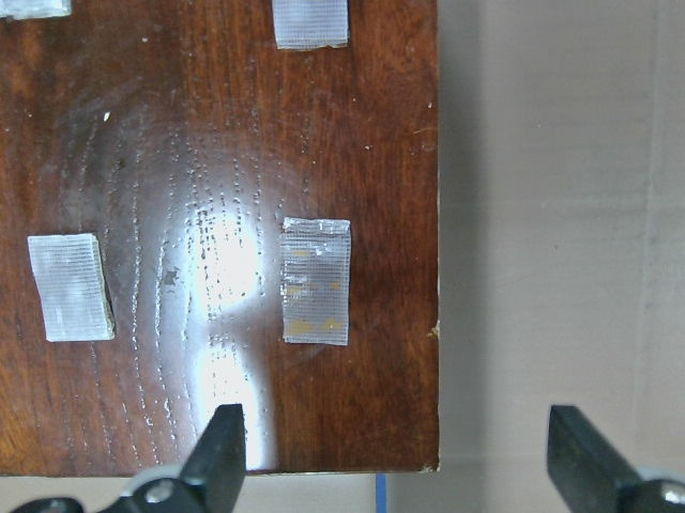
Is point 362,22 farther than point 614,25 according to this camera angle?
No

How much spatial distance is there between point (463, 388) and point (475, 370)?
20 millimetres

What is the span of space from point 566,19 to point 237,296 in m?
0.354

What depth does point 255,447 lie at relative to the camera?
0.254m

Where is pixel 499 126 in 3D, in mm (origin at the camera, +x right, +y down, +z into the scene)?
(130, -111, 418)

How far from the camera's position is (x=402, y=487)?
1.572ft

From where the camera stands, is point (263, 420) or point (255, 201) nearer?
point (255, 201)

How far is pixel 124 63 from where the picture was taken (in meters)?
0.219

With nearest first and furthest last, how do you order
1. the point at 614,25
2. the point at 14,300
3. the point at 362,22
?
the point at 362,22 < the point at 14,300 < the point at 614,25

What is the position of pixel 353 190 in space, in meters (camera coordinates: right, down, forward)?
(0.004, -0.031, 0.227)

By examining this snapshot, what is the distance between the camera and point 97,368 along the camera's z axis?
246mm

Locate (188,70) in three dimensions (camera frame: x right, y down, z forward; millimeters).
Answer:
(-69, -83, 219)

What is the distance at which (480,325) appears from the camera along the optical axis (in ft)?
1.470

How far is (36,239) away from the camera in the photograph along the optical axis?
9.16 inches

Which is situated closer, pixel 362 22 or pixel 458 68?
pixel 362 22

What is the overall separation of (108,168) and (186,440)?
140mm

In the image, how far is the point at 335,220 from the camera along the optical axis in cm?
23.0

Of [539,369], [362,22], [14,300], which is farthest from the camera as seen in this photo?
[539,369]

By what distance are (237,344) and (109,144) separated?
0.360ft

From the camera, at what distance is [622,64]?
0.407m

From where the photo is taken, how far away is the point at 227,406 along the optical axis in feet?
0.469

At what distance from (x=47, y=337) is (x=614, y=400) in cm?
45.9

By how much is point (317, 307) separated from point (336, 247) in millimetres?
30
